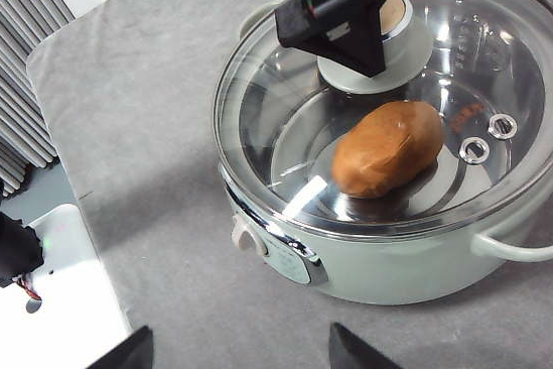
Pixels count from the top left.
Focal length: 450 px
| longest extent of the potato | 89 mm |
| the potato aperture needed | 61 mm |
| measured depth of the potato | 333 mm |
